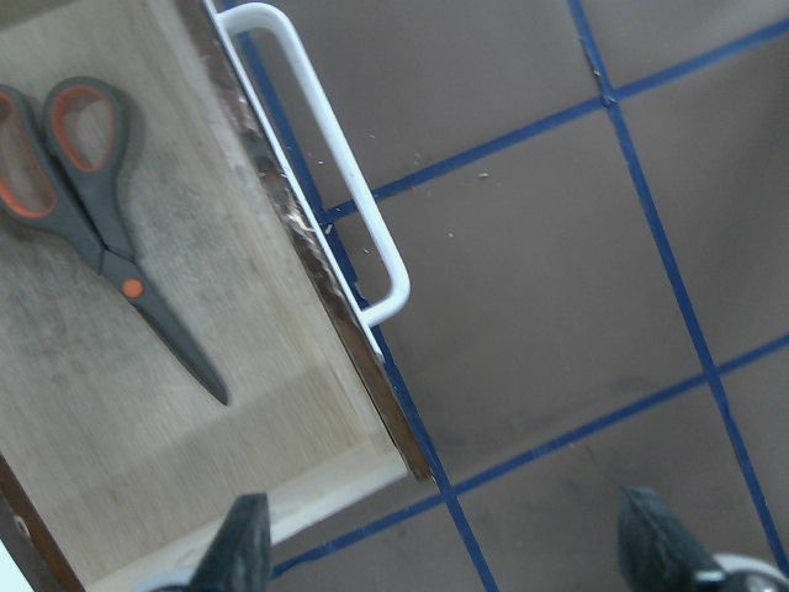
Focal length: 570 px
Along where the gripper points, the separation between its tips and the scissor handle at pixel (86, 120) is 153 mm.
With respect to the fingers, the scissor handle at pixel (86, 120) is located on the left.
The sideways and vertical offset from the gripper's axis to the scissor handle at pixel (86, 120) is 177 mm left and 136 mm up.
